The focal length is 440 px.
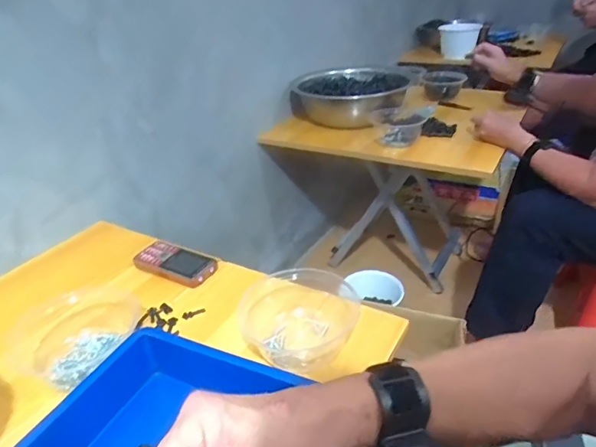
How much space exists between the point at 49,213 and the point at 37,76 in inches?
8.88

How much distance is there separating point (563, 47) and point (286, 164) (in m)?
1.387

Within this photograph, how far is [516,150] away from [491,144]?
0.193 feet

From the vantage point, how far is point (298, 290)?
1.952ft

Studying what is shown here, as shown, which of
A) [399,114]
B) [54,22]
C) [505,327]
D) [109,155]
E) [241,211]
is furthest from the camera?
[241,211]

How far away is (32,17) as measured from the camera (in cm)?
69.4

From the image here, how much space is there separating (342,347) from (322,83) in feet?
3.248

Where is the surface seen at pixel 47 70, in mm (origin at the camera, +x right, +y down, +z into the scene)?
(-411, -250, 725)

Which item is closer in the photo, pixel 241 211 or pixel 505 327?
pixel 505 327

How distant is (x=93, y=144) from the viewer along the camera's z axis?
82.1 cm

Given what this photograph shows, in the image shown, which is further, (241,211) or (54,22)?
(241,211)

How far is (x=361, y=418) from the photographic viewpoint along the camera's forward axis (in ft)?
0.927

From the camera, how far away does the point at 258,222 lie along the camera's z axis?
1358 millimetres

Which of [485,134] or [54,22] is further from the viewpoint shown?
[485,134]

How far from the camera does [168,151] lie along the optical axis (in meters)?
1.006

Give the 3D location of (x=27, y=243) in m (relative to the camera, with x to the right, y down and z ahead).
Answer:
(-0.453, 0.033, 0.744)

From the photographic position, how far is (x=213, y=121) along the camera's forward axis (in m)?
1.160

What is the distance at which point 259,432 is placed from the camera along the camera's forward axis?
0.834ft

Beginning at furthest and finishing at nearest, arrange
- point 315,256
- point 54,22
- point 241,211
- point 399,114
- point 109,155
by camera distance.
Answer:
point 315,256 → point 241,211 → point 399,114 → point 109,155 → point 54,22

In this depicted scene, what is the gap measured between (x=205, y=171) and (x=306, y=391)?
90.1 centimetres

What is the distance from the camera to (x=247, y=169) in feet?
4.144

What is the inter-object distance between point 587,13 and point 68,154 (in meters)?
1.652

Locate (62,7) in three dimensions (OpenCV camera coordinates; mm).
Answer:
(-383, -352, 721)
